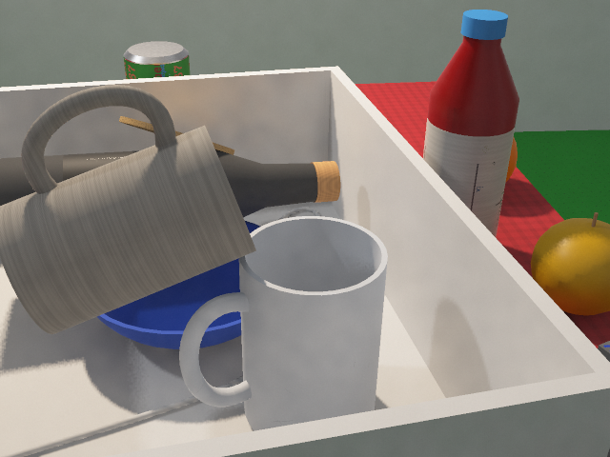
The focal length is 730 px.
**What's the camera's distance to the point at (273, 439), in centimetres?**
25.3

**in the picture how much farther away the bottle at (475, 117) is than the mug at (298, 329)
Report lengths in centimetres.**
14.3

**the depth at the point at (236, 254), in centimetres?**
35.4

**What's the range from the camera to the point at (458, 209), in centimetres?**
40.0

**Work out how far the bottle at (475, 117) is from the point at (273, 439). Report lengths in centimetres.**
31.6

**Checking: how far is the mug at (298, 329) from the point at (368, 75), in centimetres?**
255.2

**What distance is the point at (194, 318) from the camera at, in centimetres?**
36.5

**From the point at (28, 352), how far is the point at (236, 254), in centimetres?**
19.7

